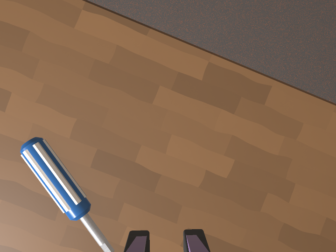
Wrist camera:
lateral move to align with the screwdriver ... 7.5 cm left
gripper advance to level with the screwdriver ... 7.9 cm
